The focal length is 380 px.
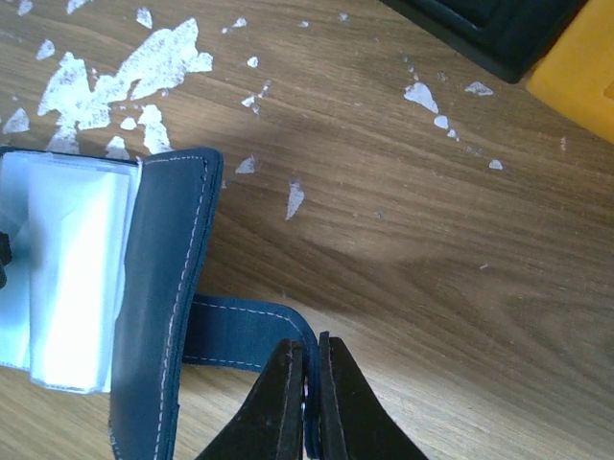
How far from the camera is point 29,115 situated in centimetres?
18.2

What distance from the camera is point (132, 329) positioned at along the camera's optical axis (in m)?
0.123

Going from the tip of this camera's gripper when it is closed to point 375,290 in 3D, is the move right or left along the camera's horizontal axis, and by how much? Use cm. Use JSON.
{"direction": "right", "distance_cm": 2.4}

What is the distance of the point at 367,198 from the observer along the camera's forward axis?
0.450 ft

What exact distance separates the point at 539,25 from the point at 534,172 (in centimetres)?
5.0

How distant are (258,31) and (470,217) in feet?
0.358

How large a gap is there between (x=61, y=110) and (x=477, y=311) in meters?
0.201

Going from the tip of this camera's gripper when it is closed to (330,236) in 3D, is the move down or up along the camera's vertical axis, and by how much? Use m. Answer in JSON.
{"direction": "up", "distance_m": 0.031}

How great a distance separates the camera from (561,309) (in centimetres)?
12.0

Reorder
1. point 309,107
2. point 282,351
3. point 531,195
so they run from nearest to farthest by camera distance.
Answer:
point 282,351
point 531,195
point 309,107

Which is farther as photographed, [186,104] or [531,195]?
[186,104]

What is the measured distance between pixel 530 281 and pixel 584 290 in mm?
16

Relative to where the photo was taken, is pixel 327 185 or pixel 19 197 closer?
pixel 327 185

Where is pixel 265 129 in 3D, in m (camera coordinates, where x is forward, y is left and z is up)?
(0.148, 0.017, 0.040)

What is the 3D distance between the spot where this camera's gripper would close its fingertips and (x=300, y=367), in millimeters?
19

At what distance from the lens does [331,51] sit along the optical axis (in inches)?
5.58

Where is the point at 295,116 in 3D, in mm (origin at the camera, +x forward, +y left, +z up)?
(145, 5, 45)

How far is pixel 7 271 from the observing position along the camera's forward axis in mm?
164

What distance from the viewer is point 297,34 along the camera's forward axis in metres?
0.146

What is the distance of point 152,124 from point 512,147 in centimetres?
14.3

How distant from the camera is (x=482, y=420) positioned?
126mm

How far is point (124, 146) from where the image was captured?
0.167m

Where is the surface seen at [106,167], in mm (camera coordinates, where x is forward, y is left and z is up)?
(151, 82, 26)

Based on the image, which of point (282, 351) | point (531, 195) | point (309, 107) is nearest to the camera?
point (282, 351)

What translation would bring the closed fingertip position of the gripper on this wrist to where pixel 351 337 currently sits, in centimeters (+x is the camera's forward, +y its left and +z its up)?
(4.2, -1.5, -0.6)

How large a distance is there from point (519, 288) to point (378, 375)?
5.7 centimetres
